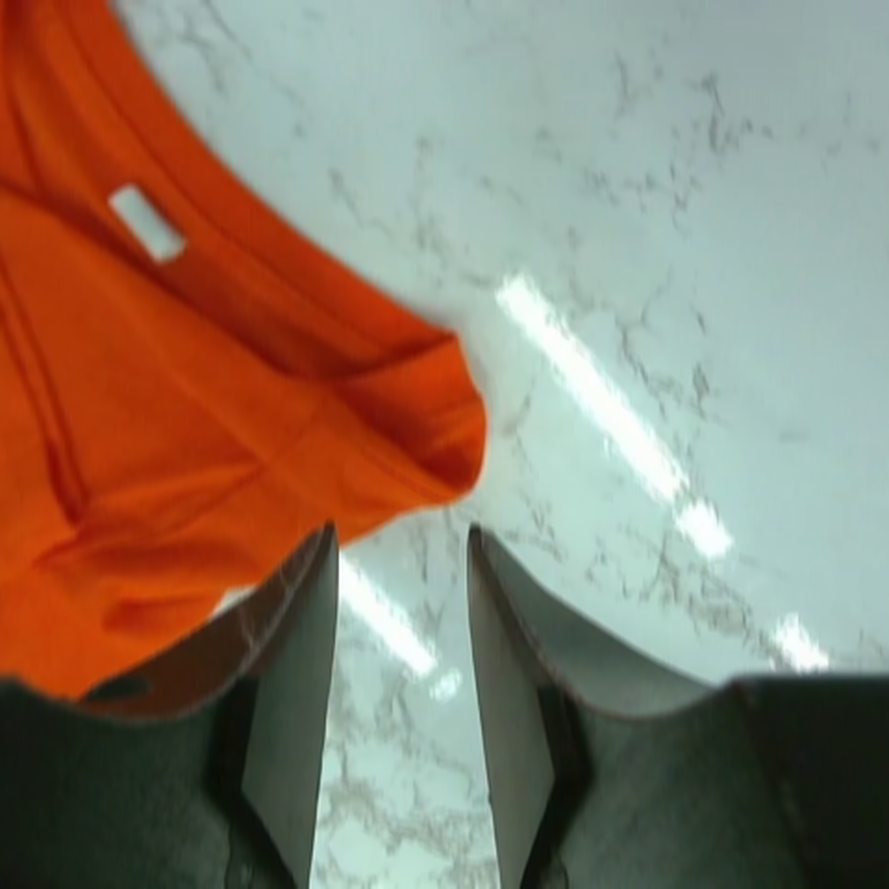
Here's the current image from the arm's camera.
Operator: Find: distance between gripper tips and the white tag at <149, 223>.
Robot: 15.9 centimetres.
